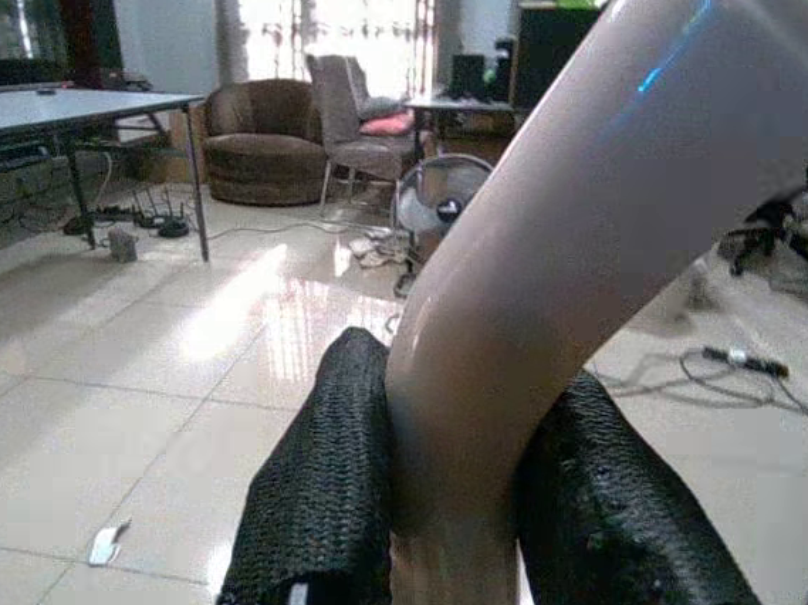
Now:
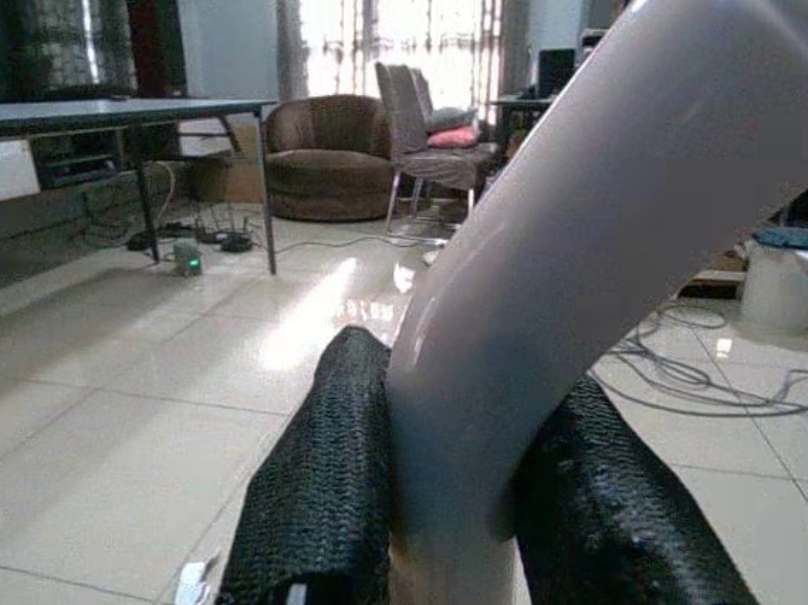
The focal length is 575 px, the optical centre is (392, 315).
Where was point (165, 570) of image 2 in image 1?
[82, 535]
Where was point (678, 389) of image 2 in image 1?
hidden
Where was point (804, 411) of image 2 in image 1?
[650, 392]
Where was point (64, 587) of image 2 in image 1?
out of view
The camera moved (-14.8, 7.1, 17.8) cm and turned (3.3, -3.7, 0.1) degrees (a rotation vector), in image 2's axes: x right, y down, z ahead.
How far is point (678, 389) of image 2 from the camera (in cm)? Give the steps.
Same point in image 1: hidden, so can't triangulate
Estimated depth ≈ 140.6 cm
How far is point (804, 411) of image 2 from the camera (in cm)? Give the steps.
Same point in image 1: (650, 392)
Lens distortion: small
Without the rotation = (650, 392) rotated by (-3.3, 3.7, -0.1) degrees = (699, 429)
Disparity in x = 699 − 804 = -105 px
Pixels from centre = 699 − 392 = 307 px
Depth = (focal length × move right − pixels from centre × move ahead) / disparity = (575 × (-14.8) − 307 × 17.8) / (-105) = (-8510 − 5464.6) / (-105) = -13974.6 / (-105) = 133.1 cm
